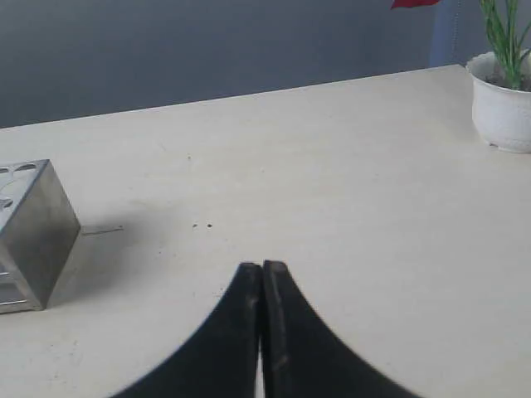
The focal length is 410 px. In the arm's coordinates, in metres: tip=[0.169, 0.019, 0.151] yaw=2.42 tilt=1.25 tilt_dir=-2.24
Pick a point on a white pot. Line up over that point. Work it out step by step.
White pot: pixel (500, 109)
Going straight down, the gripper lands: below the picture
Offset right in the picture ≈ 0.244 m
Offset up in the picture ≈ 0.332 m
Picture right, in the arm's axes = (cos(yaw), sin(yaw)) = (cos(2.42), sin(2.42)) = (-0.751, 0.661)
Picture up, in the arm's axes = (-sin(yaw), cos(yaw)) = (-0.661, -0.751)
Move = offset right × picture right + offset up × picture up = 0.244 × (-0.751, 0.661) + 0.332 × (-0.661, -0.751) = (-0.403, -0.088) m
New position = tip + move = (0.169, 0.019) + (-0.403, -0.088) = (-0.234, -0.069) m
Distance to move = √((-0.403)² + (-0.088)²) = 0.412 m
Lined up already (within 0.02 m)? 0.412 ≥ 0.02, so no
